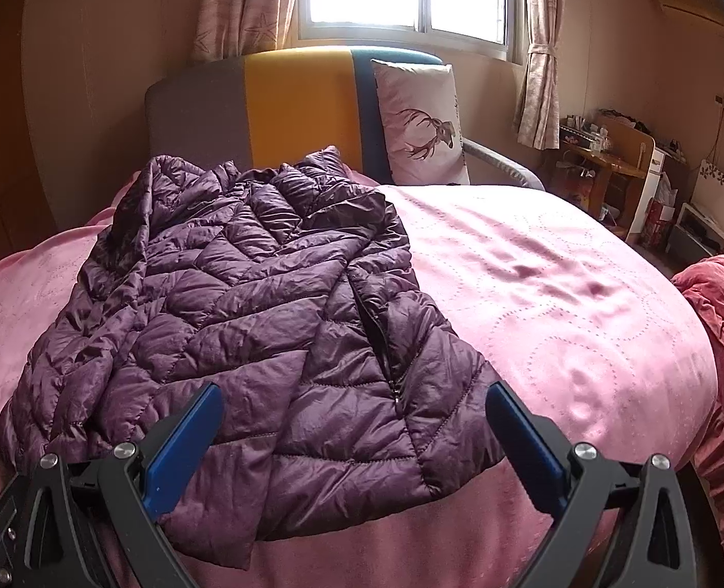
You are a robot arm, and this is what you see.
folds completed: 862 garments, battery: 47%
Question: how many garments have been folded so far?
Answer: 862 garments have been folded so far.

Question: How far does the camera sit from the purple quilted jacket near (x=251, y=312)? Measure in cm.
Answer: approx. 21.4cm

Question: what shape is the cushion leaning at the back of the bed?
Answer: roughly rectangular

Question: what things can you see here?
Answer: there's a purple quilted jacket, a pink bedspread, a pillow, a striped headboard, curtains, a window, and a gripper with blue pads.

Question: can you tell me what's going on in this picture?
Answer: a puffy garment is spread out on a bed in front of a robot gripper, with a window and curtains in the background.

